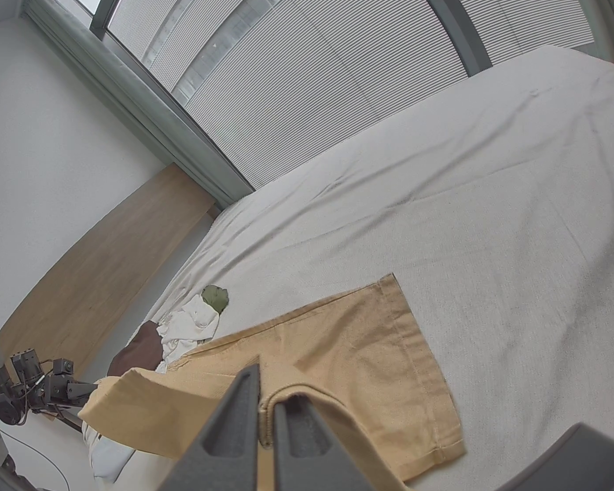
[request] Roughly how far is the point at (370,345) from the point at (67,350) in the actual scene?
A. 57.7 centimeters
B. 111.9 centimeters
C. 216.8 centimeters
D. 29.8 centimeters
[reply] B
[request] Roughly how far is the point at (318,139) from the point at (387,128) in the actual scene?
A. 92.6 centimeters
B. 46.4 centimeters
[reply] B
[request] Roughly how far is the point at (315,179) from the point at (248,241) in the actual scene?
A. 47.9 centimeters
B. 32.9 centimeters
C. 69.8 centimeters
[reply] B
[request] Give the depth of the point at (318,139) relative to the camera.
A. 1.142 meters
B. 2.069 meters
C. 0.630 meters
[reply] A
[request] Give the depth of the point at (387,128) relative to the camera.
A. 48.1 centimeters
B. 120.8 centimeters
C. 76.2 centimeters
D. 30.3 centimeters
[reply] C
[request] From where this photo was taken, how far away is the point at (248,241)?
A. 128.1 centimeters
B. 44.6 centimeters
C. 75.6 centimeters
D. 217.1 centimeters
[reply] C
